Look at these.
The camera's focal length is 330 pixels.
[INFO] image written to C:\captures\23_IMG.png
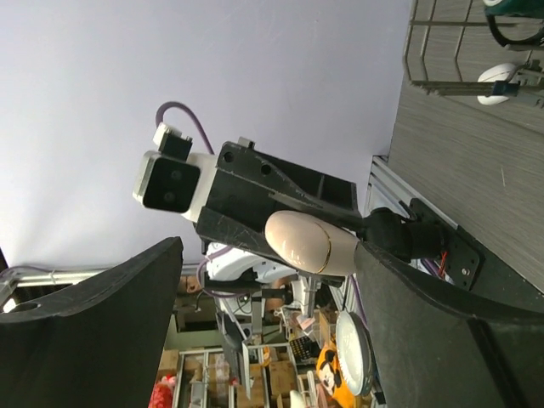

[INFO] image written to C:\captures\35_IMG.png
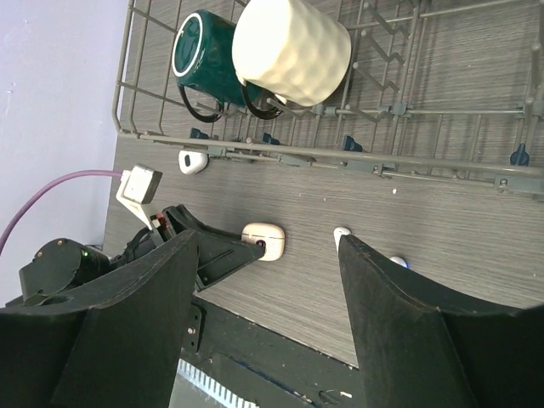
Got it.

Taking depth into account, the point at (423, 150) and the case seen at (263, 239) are 201 mm apart.
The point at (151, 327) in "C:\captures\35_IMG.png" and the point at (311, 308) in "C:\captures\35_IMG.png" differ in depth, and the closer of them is the point at (151, 327) in "C:\captures\35_IMG.png".
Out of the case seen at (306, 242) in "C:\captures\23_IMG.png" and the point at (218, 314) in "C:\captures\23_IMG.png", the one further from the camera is the point at (218, 314) in "C:\captures\23_IMG.png".
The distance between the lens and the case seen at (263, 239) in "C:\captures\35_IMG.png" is 403 mm.
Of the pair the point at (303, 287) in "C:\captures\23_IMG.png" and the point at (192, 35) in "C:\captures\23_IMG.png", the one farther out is the point at (303, 287) in "C:\captures\23_IMG.png".
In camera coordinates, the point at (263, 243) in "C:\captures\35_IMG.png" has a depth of 402 mm.
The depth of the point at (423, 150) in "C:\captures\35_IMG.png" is 322 mm.
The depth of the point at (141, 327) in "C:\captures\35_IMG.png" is 88 mm.
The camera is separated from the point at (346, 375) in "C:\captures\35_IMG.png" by 353 mm.
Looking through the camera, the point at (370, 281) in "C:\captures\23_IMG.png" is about 125 mm away.
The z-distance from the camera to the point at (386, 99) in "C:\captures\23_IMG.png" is 759 mm.
